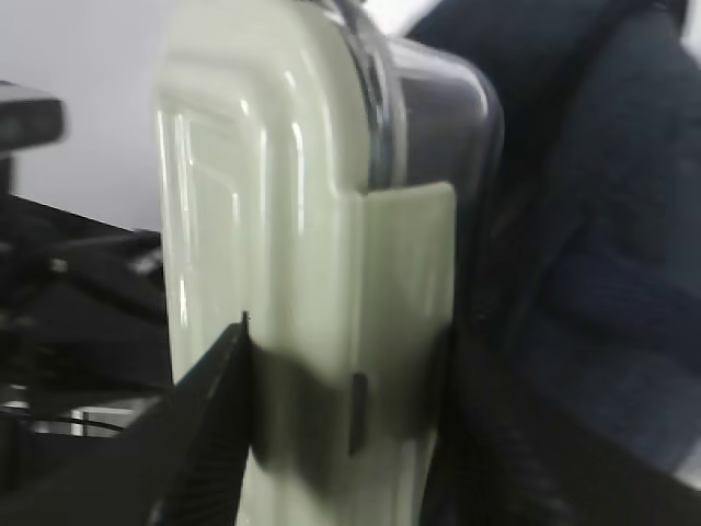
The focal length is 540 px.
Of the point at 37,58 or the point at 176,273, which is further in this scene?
the point at 37,58

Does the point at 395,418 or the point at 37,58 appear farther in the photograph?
the point at 37,58

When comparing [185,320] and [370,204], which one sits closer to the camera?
[370,204]

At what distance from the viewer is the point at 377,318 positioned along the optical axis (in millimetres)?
89

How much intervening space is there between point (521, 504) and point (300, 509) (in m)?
0.05

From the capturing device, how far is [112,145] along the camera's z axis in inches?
26.34

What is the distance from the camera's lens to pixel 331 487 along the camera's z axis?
99 mm

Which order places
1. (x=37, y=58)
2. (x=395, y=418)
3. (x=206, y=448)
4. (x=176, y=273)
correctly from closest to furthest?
(x=206, y=448) → (x=395, y=418) → (x=176, y=273) → (x=37, y=58)

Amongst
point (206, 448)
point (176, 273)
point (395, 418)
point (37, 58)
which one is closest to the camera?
point (206, 448)

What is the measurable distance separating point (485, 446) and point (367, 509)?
0.03 meters

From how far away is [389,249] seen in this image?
0.09 meters

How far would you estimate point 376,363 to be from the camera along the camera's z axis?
0.300 ft

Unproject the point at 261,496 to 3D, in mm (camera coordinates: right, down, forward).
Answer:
(-20, 54, 116)

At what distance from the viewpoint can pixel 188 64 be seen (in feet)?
0.39

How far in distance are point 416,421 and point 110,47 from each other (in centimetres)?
60.0

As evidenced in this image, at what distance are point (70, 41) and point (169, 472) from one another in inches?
24.19

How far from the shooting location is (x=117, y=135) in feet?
2.17

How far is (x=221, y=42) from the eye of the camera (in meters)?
0.11

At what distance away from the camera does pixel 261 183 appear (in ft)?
0.30

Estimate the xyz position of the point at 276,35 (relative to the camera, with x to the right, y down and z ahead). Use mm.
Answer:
(-13, -34, 90)

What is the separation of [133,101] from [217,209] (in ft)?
1.92

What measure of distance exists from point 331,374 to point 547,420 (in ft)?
0.11

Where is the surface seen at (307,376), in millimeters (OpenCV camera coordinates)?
(-8, 24, 95)
